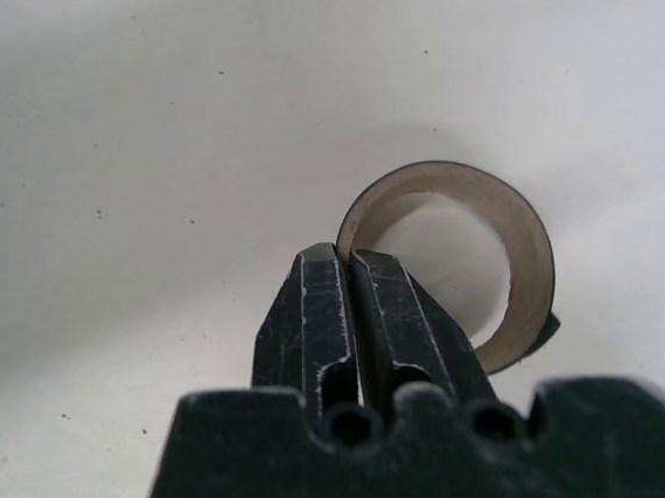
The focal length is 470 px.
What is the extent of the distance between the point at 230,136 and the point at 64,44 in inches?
1.92

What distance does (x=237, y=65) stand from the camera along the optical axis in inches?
4.78

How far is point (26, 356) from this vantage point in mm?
104

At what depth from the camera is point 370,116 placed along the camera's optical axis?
0.125 meters

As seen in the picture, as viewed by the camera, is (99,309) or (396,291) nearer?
(396,291)

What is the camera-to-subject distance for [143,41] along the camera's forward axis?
0.388 feet

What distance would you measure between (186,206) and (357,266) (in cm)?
4.5

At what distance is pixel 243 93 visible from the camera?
4.75 inches

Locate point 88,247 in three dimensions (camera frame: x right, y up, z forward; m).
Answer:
(-0.059, 0.000, 0.110)

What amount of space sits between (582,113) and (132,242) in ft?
0.423

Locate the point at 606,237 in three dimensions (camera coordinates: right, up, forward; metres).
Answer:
(0.075, 0.003, 0.130)

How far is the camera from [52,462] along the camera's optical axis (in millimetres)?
102

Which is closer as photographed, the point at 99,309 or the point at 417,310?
the point at 417,310

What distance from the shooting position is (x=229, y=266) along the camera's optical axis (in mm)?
114

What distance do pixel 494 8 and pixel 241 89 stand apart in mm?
78

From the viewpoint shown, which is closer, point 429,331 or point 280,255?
point 429,331

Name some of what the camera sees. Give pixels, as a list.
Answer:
- tape ring [469, 253]

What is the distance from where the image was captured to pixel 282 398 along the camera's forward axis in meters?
0.058
